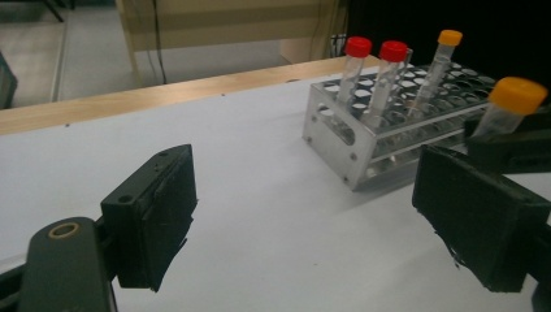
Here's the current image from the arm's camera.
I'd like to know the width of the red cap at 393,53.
approx. 0.8 in
